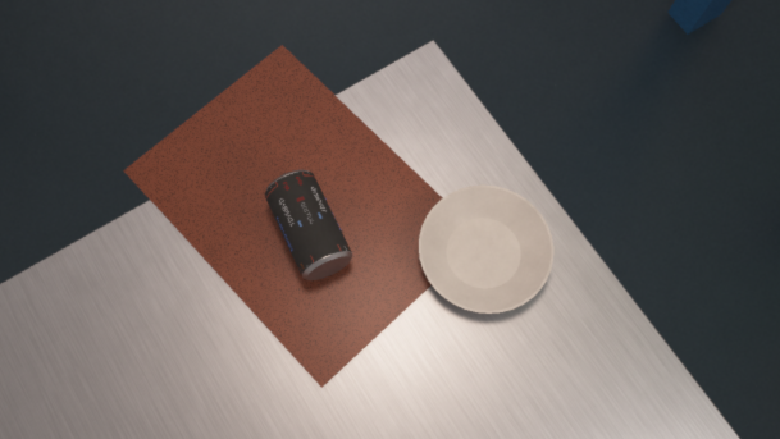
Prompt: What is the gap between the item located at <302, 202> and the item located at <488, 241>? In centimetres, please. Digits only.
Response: 8.0

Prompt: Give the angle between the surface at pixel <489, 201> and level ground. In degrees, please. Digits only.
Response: 35

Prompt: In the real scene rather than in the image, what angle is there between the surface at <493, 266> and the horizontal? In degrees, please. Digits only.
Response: 0

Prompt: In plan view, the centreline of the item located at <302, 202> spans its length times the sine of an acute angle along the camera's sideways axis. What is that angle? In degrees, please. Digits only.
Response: 28

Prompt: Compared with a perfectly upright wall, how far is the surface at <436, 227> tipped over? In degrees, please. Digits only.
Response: 55

